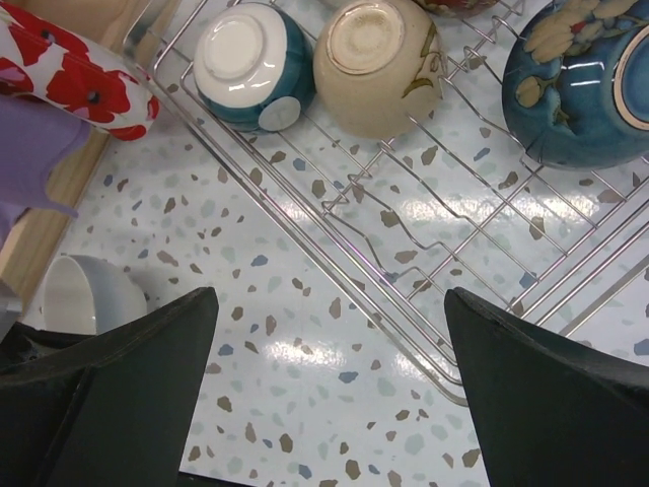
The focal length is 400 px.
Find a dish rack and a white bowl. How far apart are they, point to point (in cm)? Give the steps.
Dish rack: pixel (431, 210), depth ≈ 36.8 cm
White bowl: pixel (104, 299), depth ≈ 35.5 cm
Offset across the image ≈ 30.6 cm
Depth offset = 36.8 − 35.5 = 1.3 cm
Straight-line distance = √(offset across the image² + depth offset²) = √(30.6² + 1.3²) = 30.6 cm
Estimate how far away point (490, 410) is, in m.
0.11
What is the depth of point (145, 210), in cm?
45.9
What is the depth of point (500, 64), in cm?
35.5
